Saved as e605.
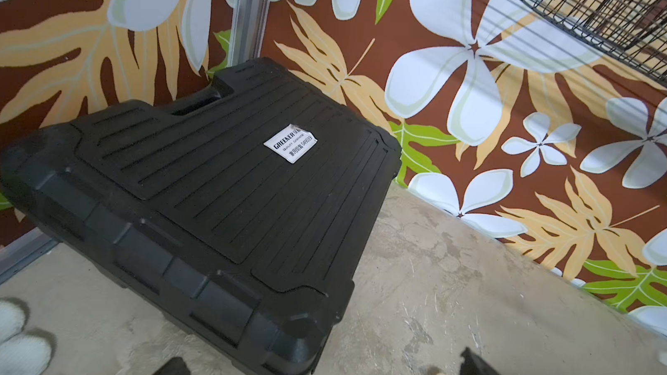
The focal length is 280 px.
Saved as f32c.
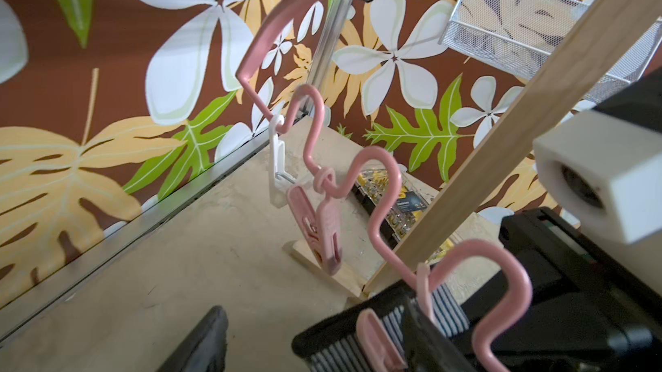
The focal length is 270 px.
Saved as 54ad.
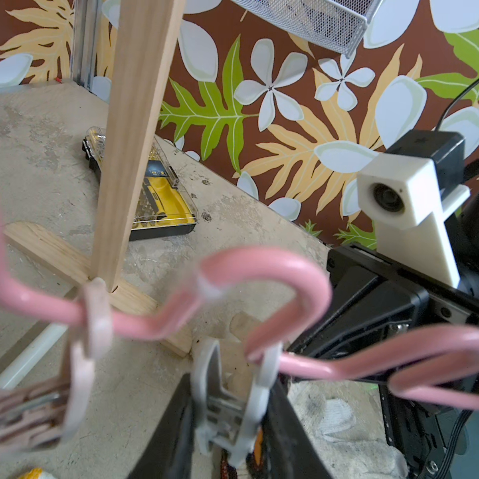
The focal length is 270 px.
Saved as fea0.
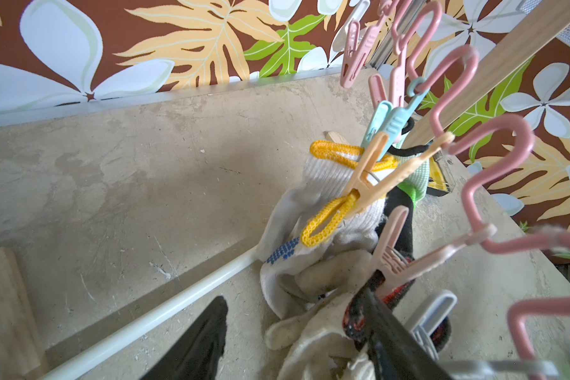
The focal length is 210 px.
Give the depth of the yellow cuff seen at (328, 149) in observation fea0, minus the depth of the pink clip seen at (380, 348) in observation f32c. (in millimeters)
47

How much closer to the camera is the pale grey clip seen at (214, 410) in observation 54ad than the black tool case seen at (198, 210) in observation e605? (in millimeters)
137

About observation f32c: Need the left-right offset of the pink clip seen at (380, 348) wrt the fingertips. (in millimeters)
right 25

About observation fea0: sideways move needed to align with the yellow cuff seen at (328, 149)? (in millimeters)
right 22

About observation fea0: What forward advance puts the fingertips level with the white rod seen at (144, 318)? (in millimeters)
59

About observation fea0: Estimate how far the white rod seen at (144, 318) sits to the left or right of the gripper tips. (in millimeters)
left 139

